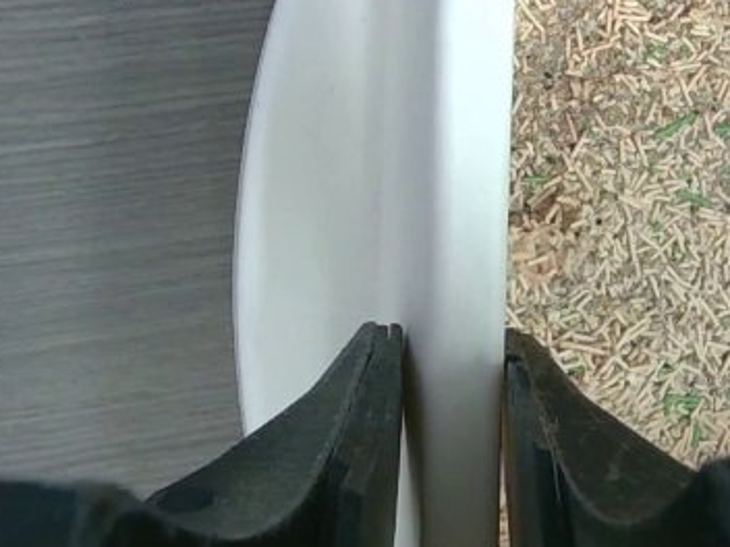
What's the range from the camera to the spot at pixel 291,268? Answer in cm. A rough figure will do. 19 cm.
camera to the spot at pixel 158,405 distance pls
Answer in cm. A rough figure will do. 29 cm.
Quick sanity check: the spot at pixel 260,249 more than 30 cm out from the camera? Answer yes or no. No.
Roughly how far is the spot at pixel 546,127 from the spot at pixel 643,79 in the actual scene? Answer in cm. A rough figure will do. 4 cm.
